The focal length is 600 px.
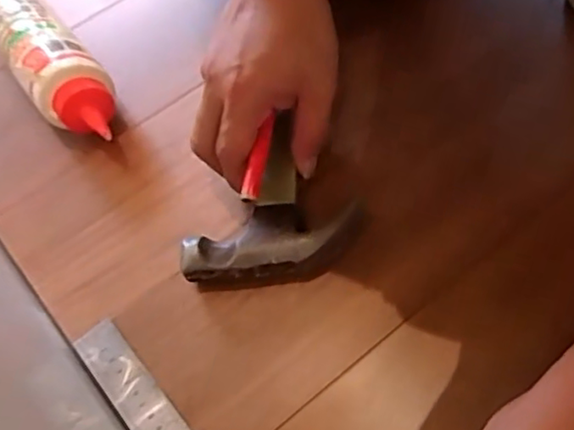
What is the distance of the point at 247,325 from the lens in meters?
0.409

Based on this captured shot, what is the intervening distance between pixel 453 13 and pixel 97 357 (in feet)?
1.324

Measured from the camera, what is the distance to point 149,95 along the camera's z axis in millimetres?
535

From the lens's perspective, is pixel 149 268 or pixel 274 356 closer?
pixel 274 356

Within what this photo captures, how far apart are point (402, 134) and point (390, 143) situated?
14 millimetres

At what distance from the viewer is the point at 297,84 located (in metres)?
0.409

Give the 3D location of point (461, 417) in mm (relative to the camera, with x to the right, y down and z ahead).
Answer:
(106, 124, 341)

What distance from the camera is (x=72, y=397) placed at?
406 millimetres

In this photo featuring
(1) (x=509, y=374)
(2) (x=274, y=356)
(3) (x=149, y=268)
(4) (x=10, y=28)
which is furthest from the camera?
(4) (x=10, y=28)

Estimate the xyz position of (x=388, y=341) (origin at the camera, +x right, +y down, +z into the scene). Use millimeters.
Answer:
(66, 82, 377)

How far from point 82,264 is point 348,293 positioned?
0.195 metres

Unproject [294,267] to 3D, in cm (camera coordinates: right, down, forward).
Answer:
(0.7, 3.7, 40.9)

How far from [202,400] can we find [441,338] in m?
0.158

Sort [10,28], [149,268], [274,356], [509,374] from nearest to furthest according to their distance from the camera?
[509,374] < [274,356] < [149,268] < [10,28]

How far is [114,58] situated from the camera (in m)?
0.578

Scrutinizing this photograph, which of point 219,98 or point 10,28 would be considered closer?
point 219,98

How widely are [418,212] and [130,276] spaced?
20.9 centimetres

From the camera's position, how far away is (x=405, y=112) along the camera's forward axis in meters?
0.478

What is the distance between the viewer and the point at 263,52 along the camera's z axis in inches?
15.77

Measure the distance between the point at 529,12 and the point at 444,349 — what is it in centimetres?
32.1

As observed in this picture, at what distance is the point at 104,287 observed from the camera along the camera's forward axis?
17.62 inches

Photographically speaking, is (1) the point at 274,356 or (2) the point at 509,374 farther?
(1) the point at 274,356

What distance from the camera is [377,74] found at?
0.501 metres
